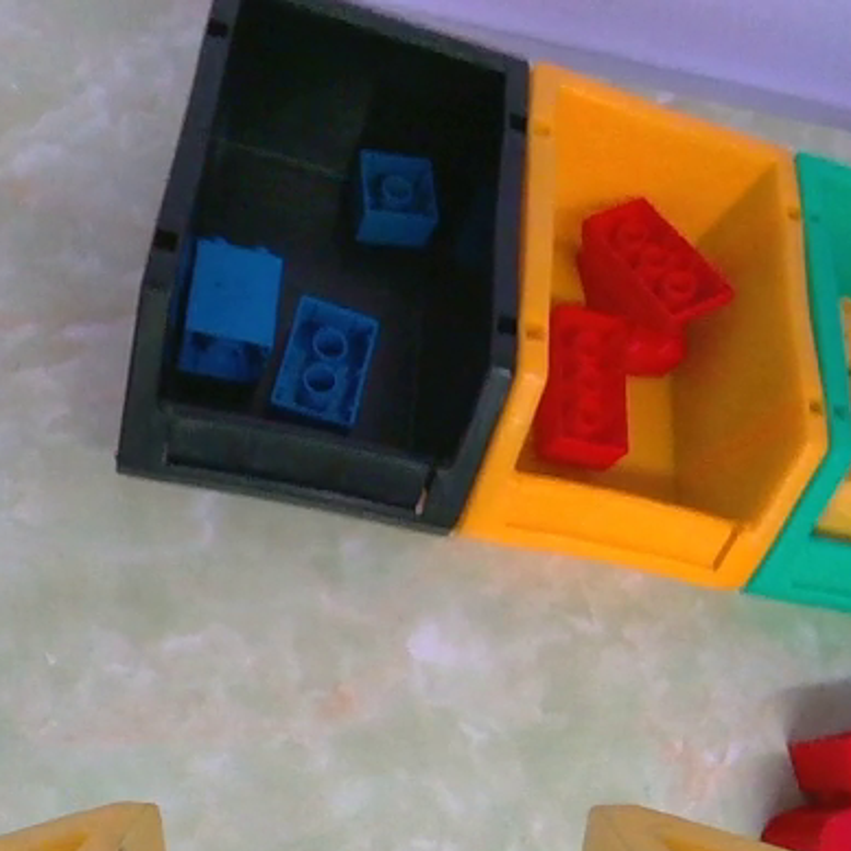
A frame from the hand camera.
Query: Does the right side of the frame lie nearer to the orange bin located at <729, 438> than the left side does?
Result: yes
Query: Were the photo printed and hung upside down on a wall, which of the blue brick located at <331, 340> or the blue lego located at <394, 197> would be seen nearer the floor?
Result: the blue lego
